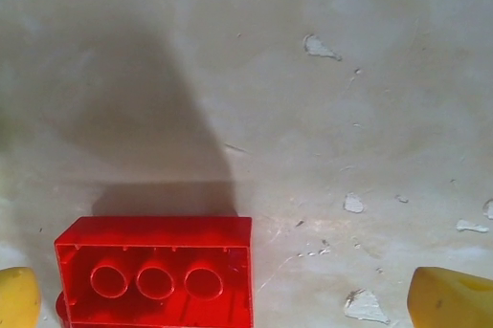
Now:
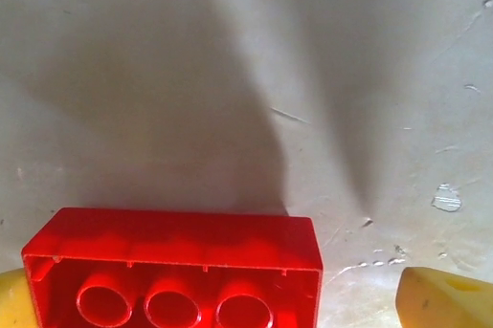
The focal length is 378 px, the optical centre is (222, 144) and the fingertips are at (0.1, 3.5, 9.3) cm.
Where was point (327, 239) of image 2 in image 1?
[273, 236]
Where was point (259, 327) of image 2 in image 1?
[214, 293]
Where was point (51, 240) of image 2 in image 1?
[74, 233]
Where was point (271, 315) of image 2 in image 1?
[221, 283]
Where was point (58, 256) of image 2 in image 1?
[78, 244]
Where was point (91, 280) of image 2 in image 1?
[100, 262]
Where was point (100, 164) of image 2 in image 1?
[110, 186]
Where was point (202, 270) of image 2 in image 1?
[172, 250]
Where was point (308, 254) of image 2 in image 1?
[242, 237]
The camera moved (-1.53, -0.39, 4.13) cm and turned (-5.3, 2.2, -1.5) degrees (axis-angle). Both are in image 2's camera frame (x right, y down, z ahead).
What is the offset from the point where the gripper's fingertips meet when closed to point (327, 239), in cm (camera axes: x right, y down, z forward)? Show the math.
Same point in image 1: (273, 236)
Lens distortion: small
Corrected for the turn = (273, 236) rotated by (5.3, -2.2, 1.5) degrees = (256, 200)
Disparity in x = 256 - 327 = -71 px
Pixels from centre = 256 - 222 = 34 px
Depth = (focal length * move right - pixels from centre * move ahead) / disparity = (378 * (-1.53) - 34 * 4.13) / (-71) = (-578.34 - 140.42) / (-71) = -718.76 / (-71) = 10.1 cm
Right of the camera = (x - centre x) * depth / focal length = (327 - 222) * 10.1 / 378 = 2.8 cm
Down from the camera = (y - centre y) * depth / focal length = (239 - 144) * 10.1 / 378 = 2.5 cm
From the fingertips = (right, down, depth) - fingertips = (2.8, 2.5, 10.1) - (0.1, 3.5, 9.3) = (2.7, -1.0, 0.8) cm
Is that point where the fingertips would close? maybe
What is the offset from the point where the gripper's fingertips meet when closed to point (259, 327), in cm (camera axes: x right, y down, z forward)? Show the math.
Same point in image 1: (214, 293)
Lens distortion: small
Corrected for the turn = (214, 293) rotated by (5.3, -2.2, 1.5) degrees = (197, 254)
Disparity in y = 254 - 327 = -73 px
Pixels from centre = 254 - 144 = 110 px
Depth = (focal length * move down - pixels from centre * move ahead) / disparity = (378 * (-0.39) - 110 * 4.13) / (-73) = (-147.42 - 454.3) / (-73) = -601.72 / (-73) = 8.2 cm
Right of the camera = (x - centre x) * depth / focal length = (259 - 222) * 8.2 / 378 = 0.8 cm
Down from the camera = (y - centre y) * depth / focal length = (327 - 144) * 8.2 / 378 = 4.0 cm
From the fingertips = (right, down, depth) - fingertips = (0.8, 4.0, 8.2) - (0.1, 3.5, 9.3) = (0.7, 0.5, -1.1) cm
Is that point where the fingertips would close? yes
